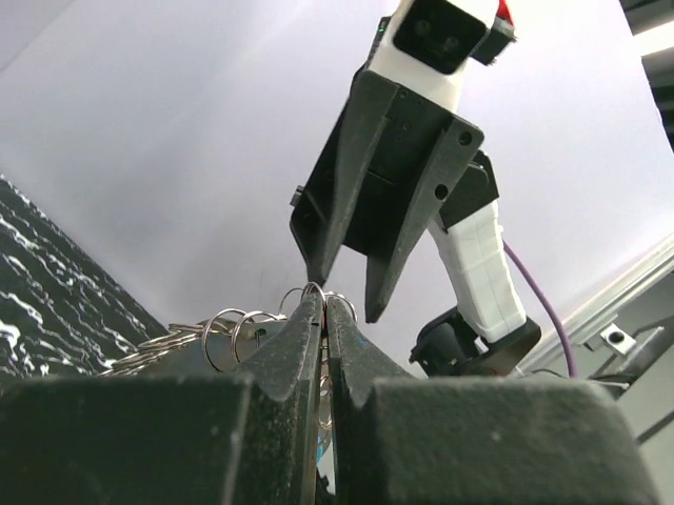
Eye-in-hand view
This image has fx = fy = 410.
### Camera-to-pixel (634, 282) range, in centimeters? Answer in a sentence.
The depth of pixel (634, 282) is 81.3cm.

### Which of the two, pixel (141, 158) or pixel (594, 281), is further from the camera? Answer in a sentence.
Measured from the camera, the farther of pixel (141, 158) and pixel (594, 281) is pixel (594, 281).

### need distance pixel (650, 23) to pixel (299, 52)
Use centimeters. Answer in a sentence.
Between pixel (650, 23) and pixel (299, 52), the distance is 207.5cm.

